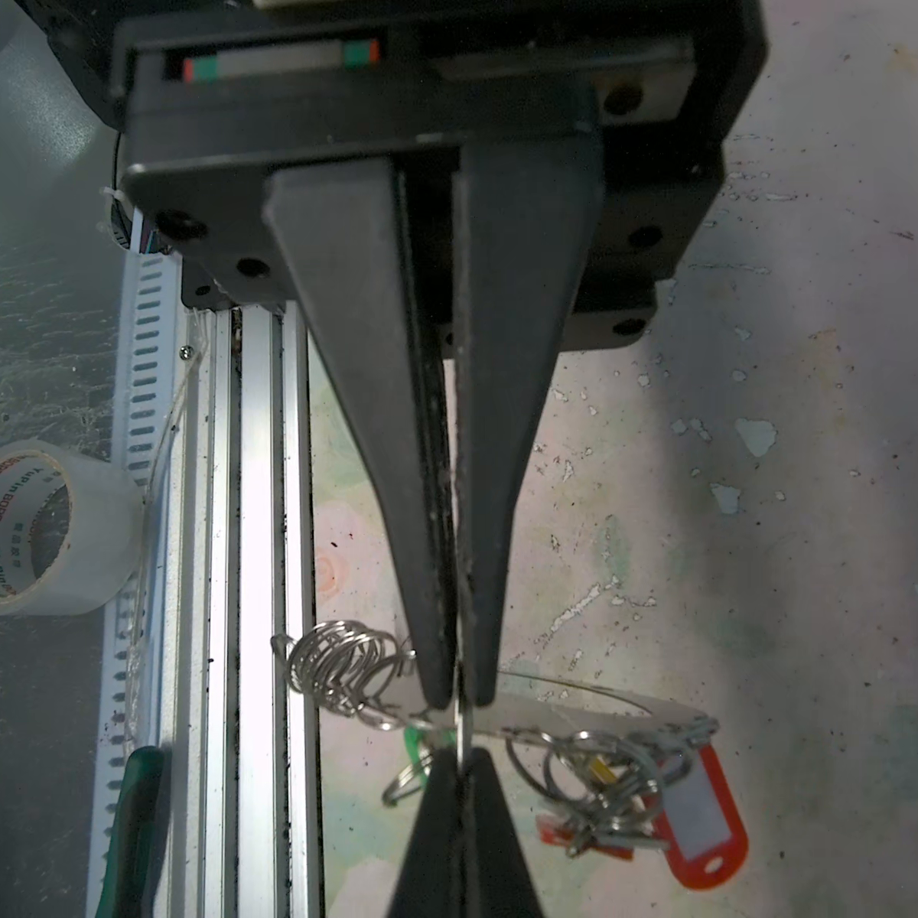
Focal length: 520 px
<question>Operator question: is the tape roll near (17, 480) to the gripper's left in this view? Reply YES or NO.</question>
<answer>YES</answer>
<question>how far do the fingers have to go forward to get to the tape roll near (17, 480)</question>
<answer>~22.1 centimetres</answer>
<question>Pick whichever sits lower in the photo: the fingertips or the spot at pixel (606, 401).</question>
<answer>the fingertips</answer>
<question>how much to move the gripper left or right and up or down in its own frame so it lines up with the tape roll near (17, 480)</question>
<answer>left: 26.3 centimetres, down: 5.4 centimetres</answer>
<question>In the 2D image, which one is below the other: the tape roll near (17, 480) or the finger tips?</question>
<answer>the finger tips</answer>
